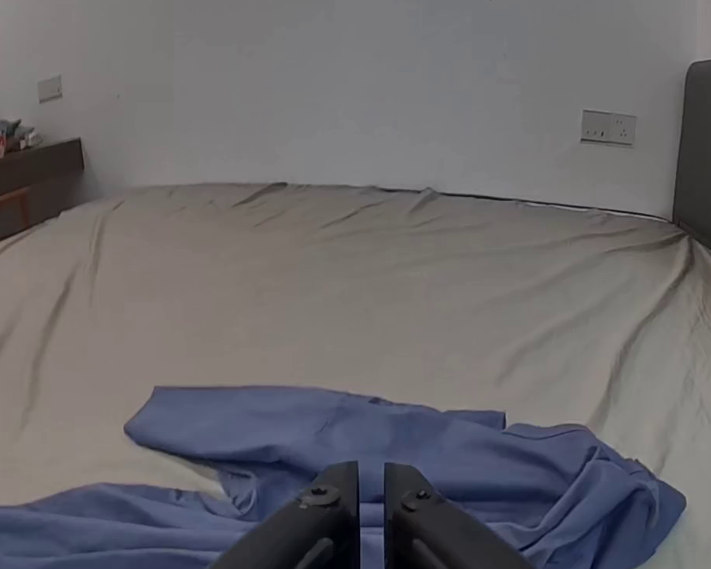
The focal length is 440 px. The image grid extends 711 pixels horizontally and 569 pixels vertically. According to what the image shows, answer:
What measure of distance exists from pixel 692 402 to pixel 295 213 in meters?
0.971

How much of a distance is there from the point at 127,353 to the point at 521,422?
48.6cm

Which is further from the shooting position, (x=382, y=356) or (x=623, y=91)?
(x=623, y=91)

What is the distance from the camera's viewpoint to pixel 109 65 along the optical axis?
4.696 feet

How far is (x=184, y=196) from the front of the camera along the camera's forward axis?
1379 millimetres

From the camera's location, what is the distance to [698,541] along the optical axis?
241 millimetres

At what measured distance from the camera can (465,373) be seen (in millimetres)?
485

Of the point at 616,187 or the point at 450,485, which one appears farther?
the point at 616,187

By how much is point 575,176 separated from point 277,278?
0.997 m

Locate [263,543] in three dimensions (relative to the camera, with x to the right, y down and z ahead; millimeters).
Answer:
(-17, 48, 71)

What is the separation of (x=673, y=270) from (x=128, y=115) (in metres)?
1.830

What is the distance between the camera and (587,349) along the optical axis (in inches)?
20.14

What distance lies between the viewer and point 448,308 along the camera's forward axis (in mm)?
633

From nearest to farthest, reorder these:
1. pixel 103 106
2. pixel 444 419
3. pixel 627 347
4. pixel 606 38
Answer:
1. pixel 444 419
2. pixel 627 347
3. pixel 606 38
4. pixel 103 106

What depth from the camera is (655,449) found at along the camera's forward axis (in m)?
0.343

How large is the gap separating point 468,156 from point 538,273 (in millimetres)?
661

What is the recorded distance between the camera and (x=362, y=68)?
125.5 centimetres

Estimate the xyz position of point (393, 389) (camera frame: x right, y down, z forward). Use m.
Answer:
(0.041, 0.114, 0.465)

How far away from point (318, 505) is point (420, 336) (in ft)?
1.602

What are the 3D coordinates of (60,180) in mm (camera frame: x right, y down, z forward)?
(-1341, -468, 1672)

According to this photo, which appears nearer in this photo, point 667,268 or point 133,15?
point 667,268

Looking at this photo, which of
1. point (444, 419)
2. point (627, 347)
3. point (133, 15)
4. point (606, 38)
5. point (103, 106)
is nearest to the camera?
point (444, 419)

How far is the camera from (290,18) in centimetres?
123.5
